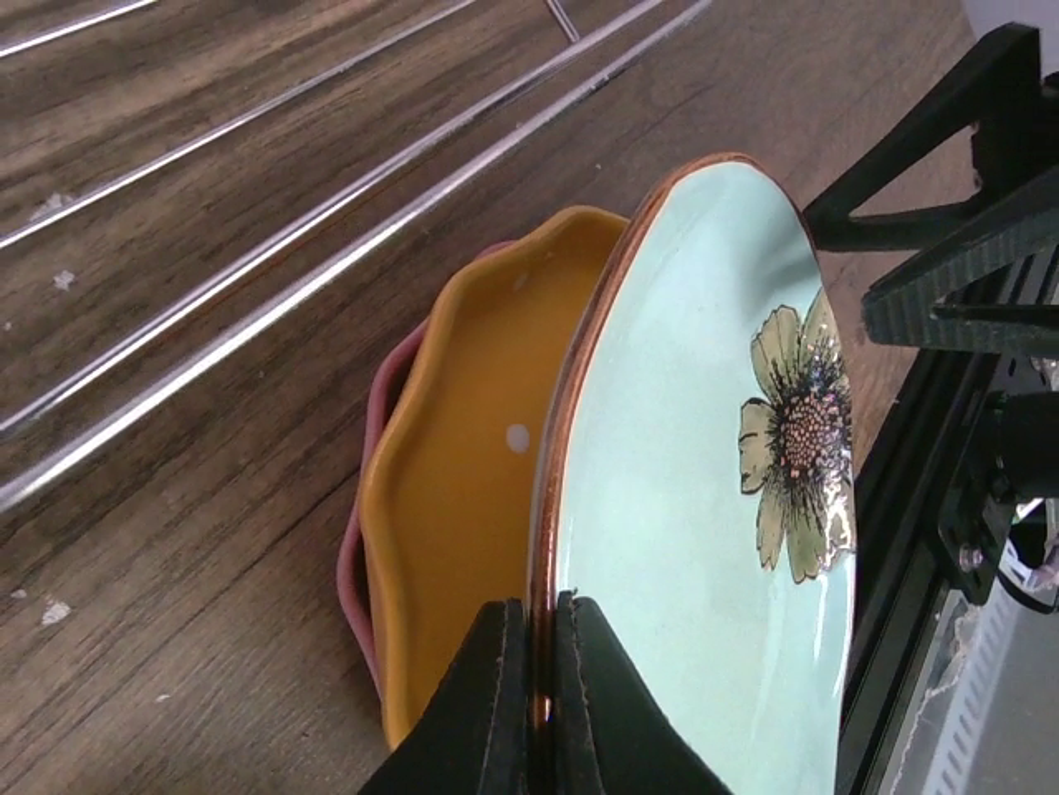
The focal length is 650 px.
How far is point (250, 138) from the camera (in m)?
0.17
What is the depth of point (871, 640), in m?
0.31
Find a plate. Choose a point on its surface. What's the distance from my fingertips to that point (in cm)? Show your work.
Where the fingertips would meet: pixel (540, 639), depth: about 9.5 cm
Plate: pixel (447, 492), depth: about 15.5 cm
Ahead = object depth - fingertip depth = 15.5 - 9.5 = 6.0 cm
Right of the fingertips: about -2.2 cm
Down from the fingertips: about -1.3 cm
Straight-line distance = sqrt(ahead^2 + right^2 + down^2) = sqrt(6.0^2 + (-2.2)^2 + (-1.3)^2) = 6.5 cm
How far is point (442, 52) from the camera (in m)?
0.21
